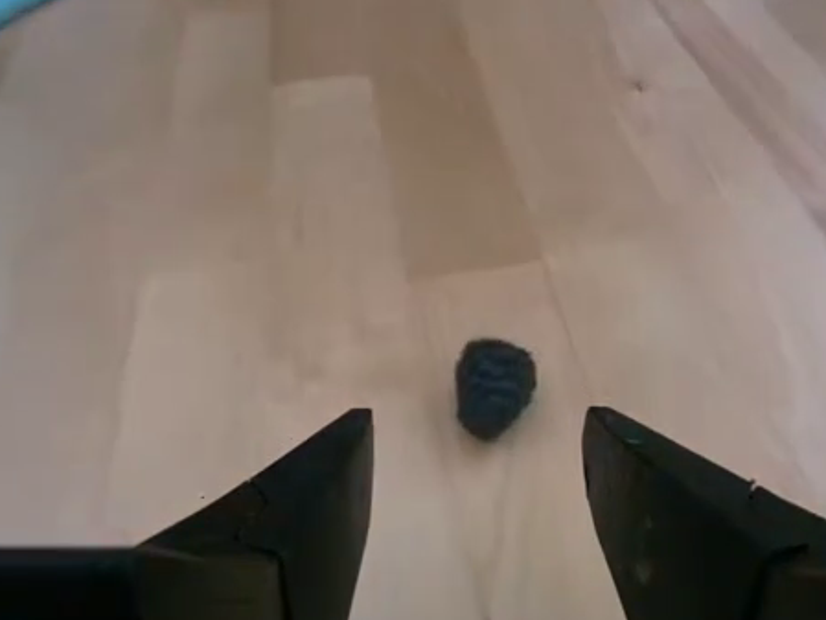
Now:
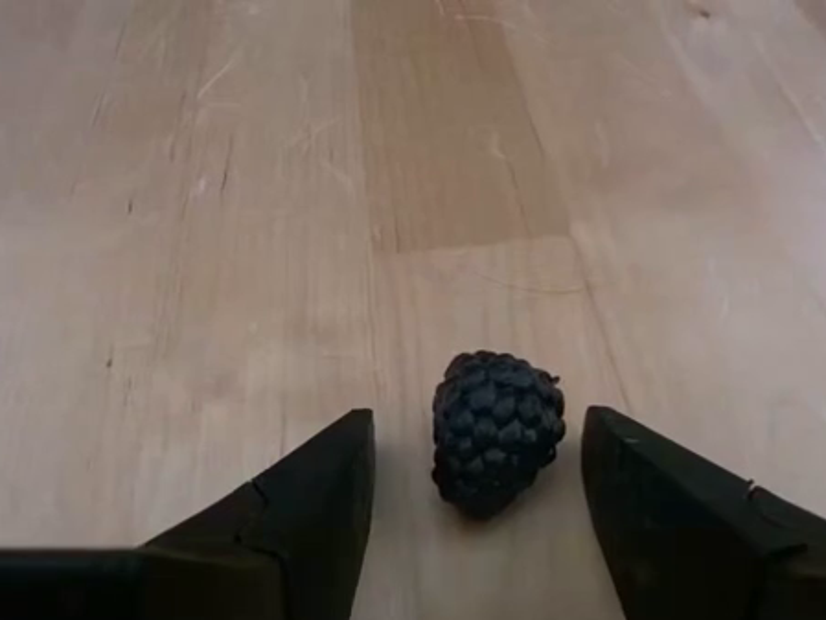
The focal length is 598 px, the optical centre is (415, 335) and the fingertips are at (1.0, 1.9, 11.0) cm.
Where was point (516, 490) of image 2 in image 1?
[508, 420]
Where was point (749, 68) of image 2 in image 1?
[671, 129]
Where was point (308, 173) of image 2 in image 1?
[359, 223]
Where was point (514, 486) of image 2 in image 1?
[506, 417]
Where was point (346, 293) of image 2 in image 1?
[391, 307]
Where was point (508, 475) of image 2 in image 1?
[502, 410]
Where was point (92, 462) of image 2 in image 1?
[238, 423]
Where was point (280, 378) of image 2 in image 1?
[352, 364]
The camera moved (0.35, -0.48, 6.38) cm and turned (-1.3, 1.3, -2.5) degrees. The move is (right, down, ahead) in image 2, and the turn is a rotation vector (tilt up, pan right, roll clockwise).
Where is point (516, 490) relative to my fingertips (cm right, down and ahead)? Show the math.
Same point in image 1: (508, 420)
Lens distortion: small
Corrected for the turn = (508, 420) rotated by (1.3, -1.3, 2.5) degrees = (490, 410)
Shift in y = 410 − 490 = -80 px
Pixels from centre = 410 − 335 = 75 px
Depth = (focal length × move down − pixels from centre × move ahead) / shift = (598 × (-0.48) − 75 × 6.38) / (-80) = (-287.04 − 478.5) / (-80) = -765.54 / (-80) = 9.6 cm
Right of the camera = (x − centre x) × depth / focal length = (516 − 415) × 9.6 / 598 = 1.6 cm
Down from the camera = (y − centre y) × depth / focal length = (490 − 335) × 9.6 / 598 = 2.5 cm
Offset = (right, down, depth) − fingertips = (1.6, 2.5, 9.6) − (1.0, 1.9, 11.0) = (0.6, 0.6, -1.4) cm
Would closing now pinch that exact spot? yes
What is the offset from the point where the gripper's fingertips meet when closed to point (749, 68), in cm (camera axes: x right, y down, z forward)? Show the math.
Same point in image 1: (671, 129)
Lens distortion: small
Corrected for the turn = (671, 129) rotated by (1.3, -1.3, 2.5) degrees = (666, 127)
Shift in x = 666 − 749 = -83 px
Pixels from centre = 666 − 415 = 251 px
Depth = (focal length × move right − pixels from centre × move ahead) / shift = (598 × 0.35 − 251 × 6.38) / (-83) = (209.3 − 1601.38) / (-83) = -1392.08 / (-83) = 16.8 cm
Right of the camera ≈ 9.6 cm
Down from the camera ≈ -7.5 cm
Offset = (right, down, depth) − fingertips = (9.6, -7.5, 16.8) − (1.0, 1.9, 11.0) = (8.6, -9.4, 5.8) cm
Would closing now pinch that exact spot? no
